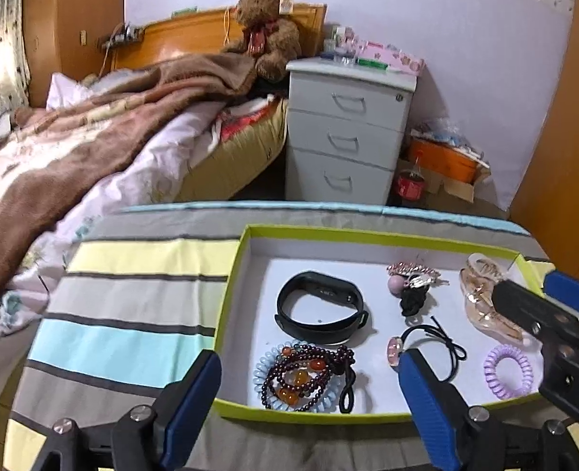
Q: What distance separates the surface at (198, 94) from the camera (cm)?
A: approx. 72.5 cm
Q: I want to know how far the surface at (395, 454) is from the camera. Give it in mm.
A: approx. 135 mm
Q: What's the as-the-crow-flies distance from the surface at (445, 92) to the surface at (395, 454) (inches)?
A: approx. 53.1 in
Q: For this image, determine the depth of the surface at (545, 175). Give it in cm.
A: approx. 82.0 cm
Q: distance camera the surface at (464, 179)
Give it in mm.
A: approx. 1027 mm
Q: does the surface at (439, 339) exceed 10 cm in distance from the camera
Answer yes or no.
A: yes
